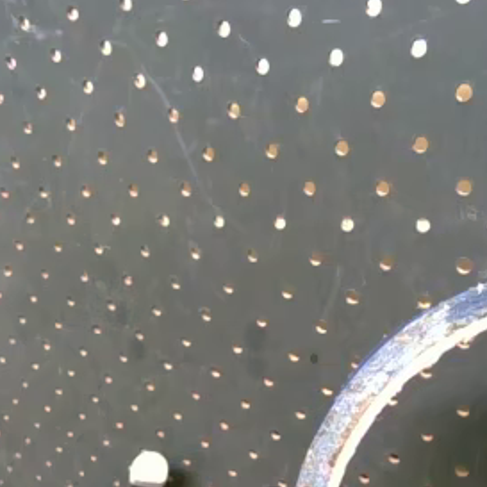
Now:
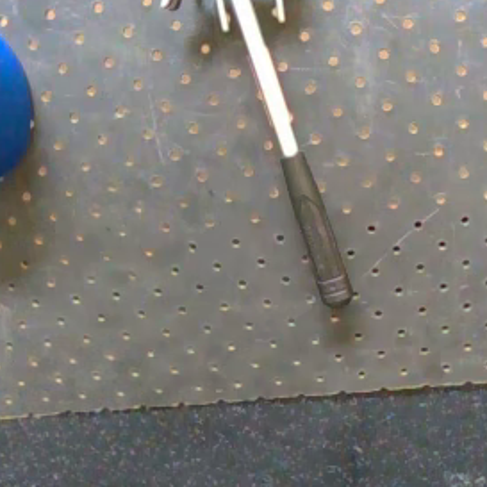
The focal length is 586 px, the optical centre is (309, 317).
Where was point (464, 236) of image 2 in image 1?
out of view
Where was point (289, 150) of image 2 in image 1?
out of view
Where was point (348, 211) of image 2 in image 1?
out of view
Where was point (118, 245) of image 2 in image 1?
out of view
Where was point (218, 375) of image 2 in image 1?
out of view
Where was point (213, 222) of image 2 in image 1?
out of view
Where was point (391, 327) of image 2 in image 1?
out of view
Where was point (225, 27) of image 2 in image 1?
out of view
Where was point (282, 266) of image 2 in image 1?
out of view
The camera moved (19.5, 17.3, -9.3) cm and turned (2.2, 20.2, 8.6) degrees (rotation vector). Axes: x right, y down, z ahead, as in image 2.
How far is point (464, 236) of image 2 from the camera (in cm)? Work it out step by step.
Match in image 1: out of view, so can't triangulate
Estimated depth ≈ 32.7 cm
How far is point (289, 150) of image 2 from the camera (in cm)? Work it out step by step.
Match in image 1: out of view, so can't triangulate
Estimated depth ≈ 30.5 cm
